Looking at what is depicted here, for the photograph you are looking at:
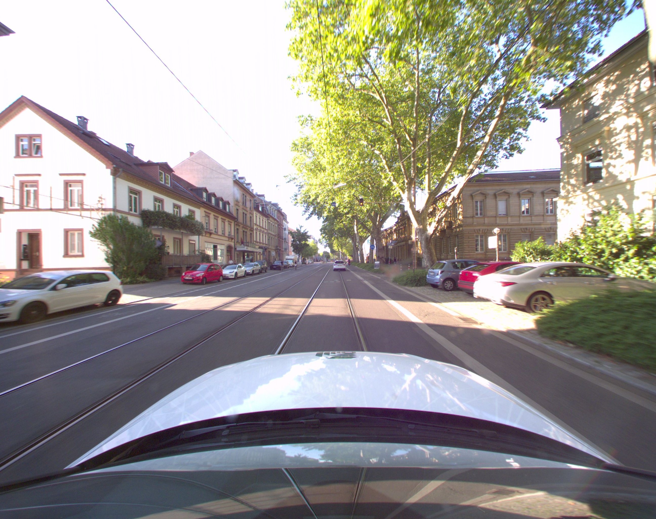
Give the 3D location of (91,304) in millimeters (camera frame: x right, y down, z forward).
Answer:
(-9093, 1731, 9249)

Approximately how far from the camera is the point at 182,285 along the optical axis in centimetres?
1696

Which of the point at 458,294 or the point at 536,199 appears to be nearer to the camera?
the point at 458,294

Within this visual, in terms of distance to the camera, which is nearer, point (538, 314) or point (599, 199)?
point (538, 314)

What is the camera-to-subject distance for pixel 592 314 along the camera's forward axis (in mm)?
4412

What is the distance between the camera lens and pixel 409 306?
801 centimetres

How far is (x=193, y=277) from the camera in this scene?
17.4m

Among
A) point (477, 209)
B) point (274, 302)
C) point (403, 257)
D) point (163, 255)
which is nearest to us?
point (274, 302)

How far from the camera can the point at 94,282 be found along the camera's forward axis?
9.14 m

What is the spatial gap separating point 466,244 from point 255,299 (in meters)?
28.0

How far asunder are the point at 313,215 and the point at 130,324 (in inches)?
1259

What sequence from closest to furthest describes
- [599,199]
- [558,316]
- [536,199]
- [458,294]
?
[558,316] → [458,294] → [599,199] → [536,199]

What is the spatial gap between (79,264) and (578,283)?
26.5 meters

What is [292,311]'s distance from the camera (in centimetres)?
736

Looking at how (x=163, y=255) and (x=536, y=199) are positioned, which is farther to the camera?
(x=536, y=199)

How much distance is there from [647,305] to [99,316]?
13510 mm

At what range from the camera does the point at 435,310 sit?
7618 millimetres

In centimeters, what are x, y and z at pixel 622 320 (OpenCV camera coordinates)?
(471, 100, 398)

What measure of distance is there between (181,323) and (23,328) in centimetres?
484

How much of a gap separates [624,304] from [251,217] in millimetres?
50262

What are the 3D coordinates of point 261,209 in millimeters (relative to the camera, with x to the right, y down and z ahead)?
(-16282, -11005, 56167)

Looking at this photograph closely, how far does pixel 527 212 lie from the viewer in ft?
115

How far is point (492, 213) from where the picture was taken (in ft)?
97.4
